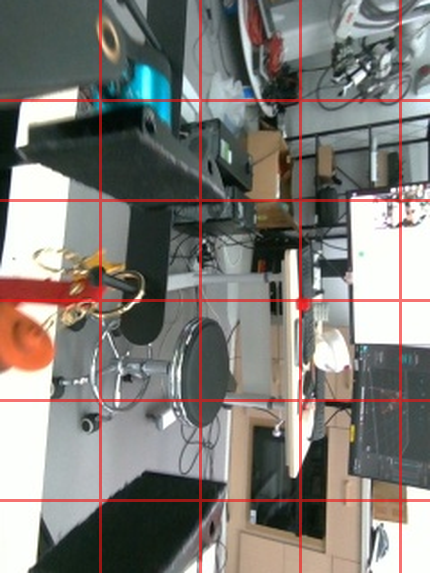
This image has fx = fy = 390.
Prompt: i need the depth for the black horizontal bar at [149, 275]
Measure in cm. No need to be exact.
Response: 19 cm.

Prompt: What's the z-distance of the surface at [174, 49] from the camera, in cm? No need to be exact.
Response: 21 cm.

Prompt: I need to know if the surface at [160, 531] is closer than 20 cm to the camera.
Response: Yes.

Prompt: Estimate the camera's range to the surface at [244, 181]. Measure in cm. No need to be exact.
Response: 172 cm.

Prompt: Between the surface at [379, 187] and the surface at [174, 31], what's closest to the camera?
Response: The surface at [174, 31].

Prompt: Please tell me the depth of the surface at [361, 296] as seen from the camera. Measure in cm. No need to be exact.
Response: 152 cm.

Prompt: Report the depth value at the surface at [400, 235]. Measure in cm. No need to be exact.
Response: 144 cm.

